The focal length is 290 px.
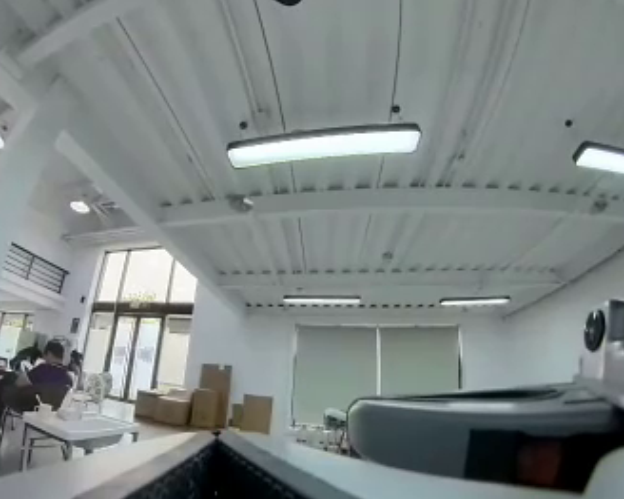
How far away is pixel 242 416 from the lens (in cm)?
460.9

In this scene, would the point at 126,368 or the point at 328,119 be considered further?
the point at 126,368

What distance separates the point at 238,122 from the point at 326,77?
2.176 ft

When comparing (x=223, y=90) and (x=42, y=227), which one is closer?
(x=223, y=90)

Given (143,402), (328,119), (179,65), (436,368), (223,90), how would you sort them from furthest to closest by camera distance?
(436,368)
(143,402)
(328,119)
(223,90)
(179,65)

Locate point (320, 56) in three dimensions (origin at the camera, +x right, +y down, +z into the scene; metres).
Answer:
(0.107, -1.106, 1.581)

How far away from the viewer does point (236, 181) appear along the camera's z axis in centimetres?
249.5

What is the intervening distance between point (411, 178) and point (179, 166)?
6.456 feet

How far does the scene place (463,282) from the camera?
428.1cm

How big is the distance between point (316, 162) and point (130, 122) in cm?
146.2

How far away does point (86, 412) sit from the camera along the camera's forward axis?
4.952 ft

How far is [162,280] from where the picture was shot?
5.102m

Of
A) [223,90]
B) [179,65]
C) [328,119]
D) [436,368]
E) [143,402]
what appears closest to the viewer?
[179,65]

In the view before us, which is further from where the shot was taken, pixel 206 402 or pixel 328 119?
pixel 206 402

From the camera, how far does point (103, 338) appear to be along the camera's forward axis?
14.967 ft

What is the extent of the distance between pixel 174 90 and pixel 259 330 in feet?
14.485

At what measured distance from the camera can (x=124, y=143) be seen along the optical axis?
1.904m

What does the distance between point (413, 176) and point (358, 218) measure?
0.744 meters

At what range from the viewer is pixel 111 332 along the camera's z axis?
4.657m

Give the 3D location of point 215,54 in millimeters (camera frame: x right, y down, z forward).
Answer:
(-469, -1146, 1466)

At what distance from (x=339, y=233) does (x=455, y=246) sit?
1510 millimetres

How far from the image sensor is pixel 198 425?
4.253 m

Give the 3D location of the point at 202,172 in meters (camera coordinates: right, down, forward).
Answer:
(-0.891, -0.683, 2.308)
